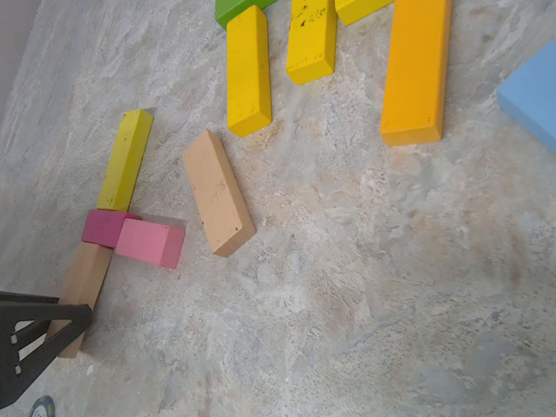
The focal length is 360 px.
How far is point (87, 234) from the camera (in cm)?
32.4
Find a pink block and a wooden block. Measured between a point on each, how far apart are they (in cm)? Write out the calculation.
Pink block: at (149, 241), depth ≈ 27.5 cm
Wooden block: at (228, 224), depth ≈ 23.7 cm
Gap across the image ≈ 7.0 cm
Depth gap = 27.5 − 23.7 = 3.8 cm
Total distance = √(gap across the image² + depth gap²) = √(7.0² + 3.8²) = 8.0 cm
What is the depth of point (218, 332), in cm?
23.9
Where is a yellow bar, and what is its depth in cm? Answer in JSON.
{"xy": [313, 17], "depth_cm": 23.8}
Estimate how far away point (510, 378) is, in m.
0.15
